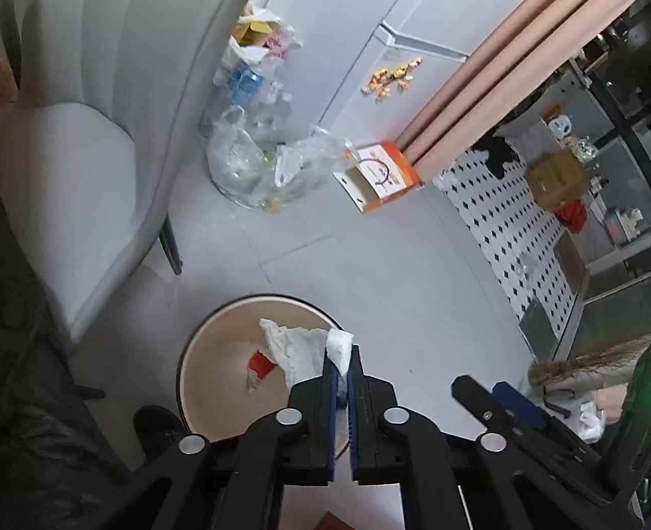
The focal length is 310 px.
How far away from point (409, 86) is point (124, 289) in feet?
3.232

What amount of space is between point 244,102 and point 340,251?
0.539 m

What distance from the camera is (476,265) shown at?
4.133 feet

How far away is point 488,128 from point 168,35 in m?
1.048

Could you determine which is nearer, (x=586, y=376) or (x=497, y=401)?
(x=497, y=401)

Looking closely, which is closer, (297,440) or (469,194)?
(297,440)

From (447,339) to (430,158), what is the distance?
0.683 metres

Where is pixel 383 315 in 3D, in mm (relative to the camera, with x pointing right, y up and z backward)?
(181, -157, -962)

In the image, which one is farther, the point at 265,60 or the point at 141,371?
the point at 265,60

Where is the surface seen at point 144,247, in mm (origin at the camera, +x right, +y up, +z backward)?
(-235, 24, -356)

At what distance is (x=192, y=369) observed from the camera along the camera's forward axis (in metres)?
0.350

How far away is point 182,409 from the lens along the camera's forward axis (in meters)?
0.297

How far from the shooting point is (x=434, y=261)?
3.776 ft

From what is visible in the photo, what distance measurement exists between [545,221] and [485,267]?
1.082 meters

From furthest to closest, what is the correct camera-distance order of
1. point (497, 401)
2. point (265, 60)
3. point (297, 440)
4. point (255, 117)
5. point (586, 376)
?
point (586, 376), point (255, 117), point (265, 60), point (497, 401), point (297, 440)

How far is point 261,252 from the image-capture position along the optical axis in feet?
2.874

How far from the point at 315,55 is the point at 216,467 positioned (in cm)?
95.3

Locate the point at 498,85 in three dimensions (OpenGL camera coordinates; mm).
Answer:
(554, 595, -780)

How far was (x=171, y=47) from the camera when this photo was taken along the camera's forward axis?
20.4 centimetres

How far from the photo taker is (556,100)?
5.354ft

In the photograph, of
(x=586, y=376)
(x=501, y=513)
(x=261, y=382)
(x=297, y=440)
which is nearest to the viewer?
(x=501, y=513)

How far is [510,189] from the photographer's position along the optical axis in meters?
1.742

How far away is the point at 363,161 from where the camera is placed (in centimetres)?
103.5
